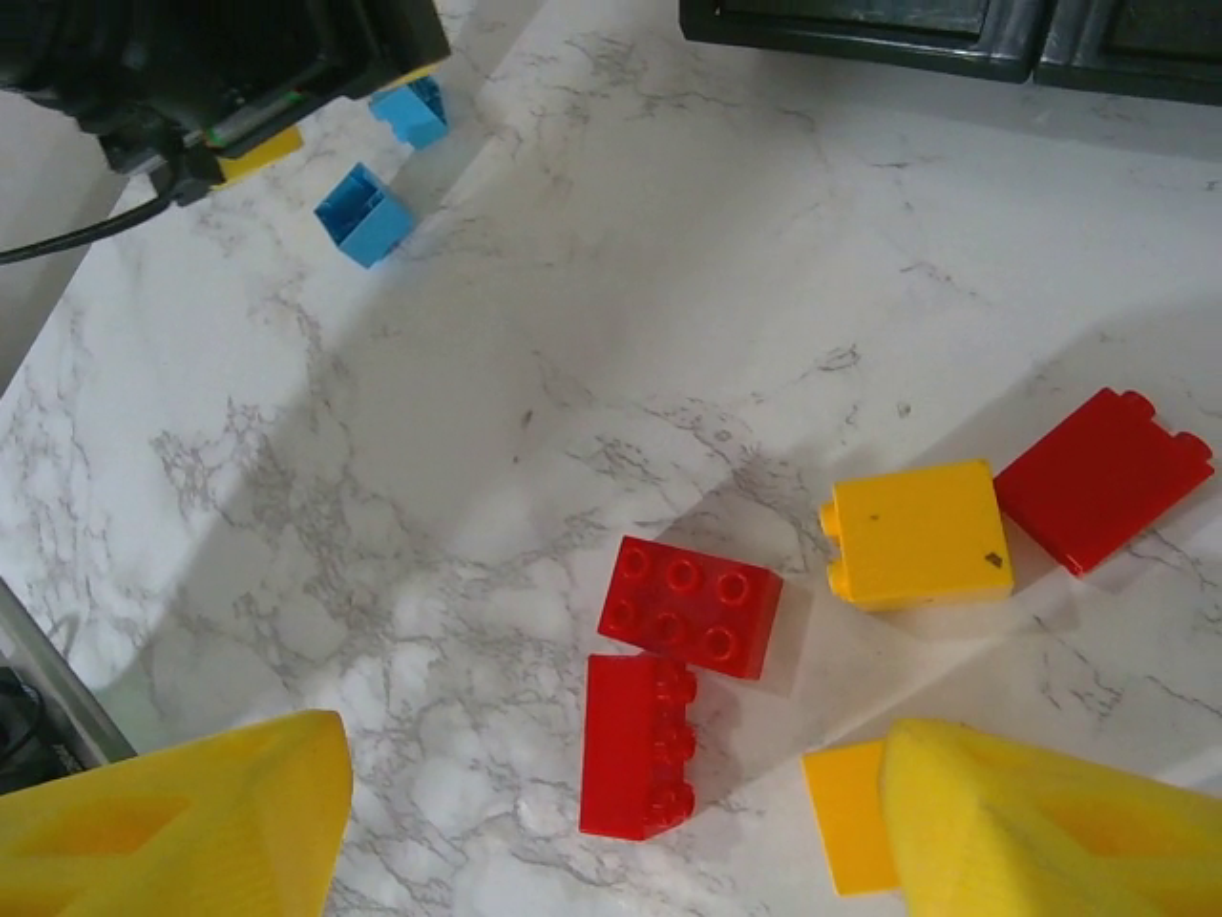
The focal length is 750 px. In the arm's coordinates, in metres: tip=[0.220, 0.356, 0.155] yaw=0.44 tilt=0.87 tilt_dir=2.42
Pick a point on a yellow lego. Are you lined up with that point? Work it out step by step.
Yellow lego: at (917, 535)
Where the gripper would land if lowered vertically: (804, 745)
Error right in the image ≈ 0.032 m
Error up in the image ≈ 0.049 m
Image right, in the arm's axes = (cos(yaw), sin(yaw)) = (cos(0.44), sin(0.44)) = (0.905, 0.426)
Image up, in the arm's axes = (-sin(yaw), cos(yaw)) = (-0.426, 0.905)
Move = error right * image right + error up * image up = 0.032 * (0.905, 0.426) + 0.049 * (-0.426, 0.905) = (0.008, 0.058) m
Target = tip + move = (0.220, 0.356) + (0.008, 0.058) = (0.228, 0.414) m
Length of the move = sqrt(0.008^2 + 0.058^2) = 0.059 m
Lined up (within 0.02 m)? 0.059 >= 0.02, so no
